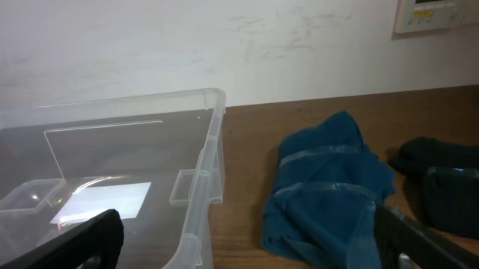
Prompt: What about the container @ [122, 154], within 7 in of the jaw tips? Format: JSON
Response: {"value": false}

